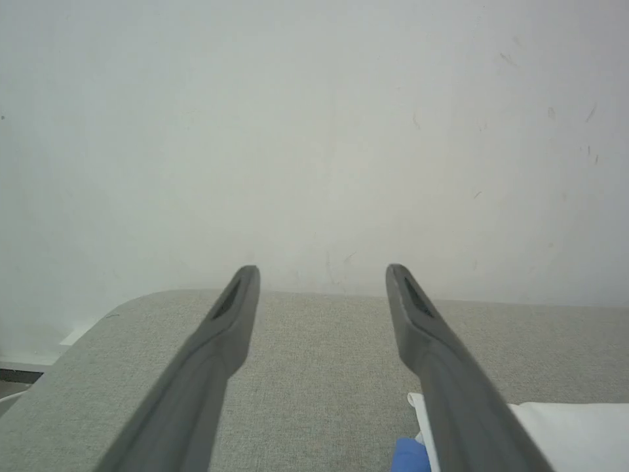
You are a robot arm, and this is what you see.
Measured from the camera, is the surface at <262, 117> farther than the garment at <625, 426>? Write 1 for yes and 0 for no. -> 1
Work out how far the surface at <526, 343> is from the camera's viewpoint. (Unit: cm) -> 33.7 cm
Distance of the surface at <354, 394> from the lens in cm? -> 28.2 cm
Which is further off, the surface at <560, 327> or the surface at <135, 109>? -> the surface at <135, 109>
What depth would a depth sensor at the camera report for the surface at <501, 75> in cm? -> 42.3 cm
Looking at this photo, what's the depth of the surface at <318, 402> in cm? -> 27.6 cm
